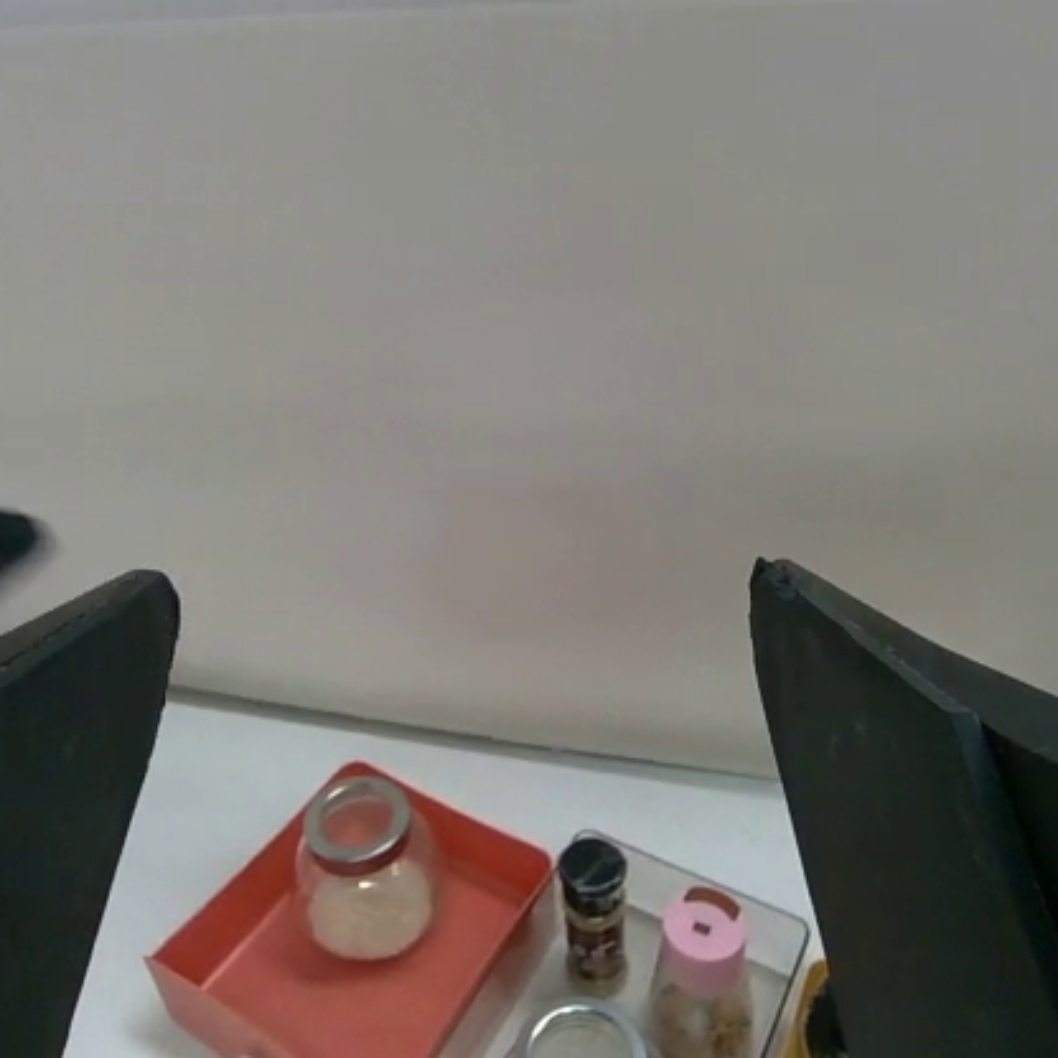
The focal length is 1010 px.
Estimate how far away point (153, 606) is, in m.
0.140
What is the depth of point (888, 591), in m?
0.682
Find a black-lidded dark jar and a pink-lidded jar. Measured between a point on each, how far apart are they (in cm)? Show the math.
Black-lidded dark jar: pixel (588, 865), depth ≈ 58.9 cm
Pink-lidded jar: pixel (703, 1013), depth ≈ 55.3 cm
Gap across the image ≈ 9.1 cm
Depth gap = 58.9 - 55.3 = 3.6 cm
Total distance = √(gap across the image² + depth gap²) = √(9.1² + 3.6²) = 9.8 cm
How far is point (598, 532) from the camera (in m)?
0.719
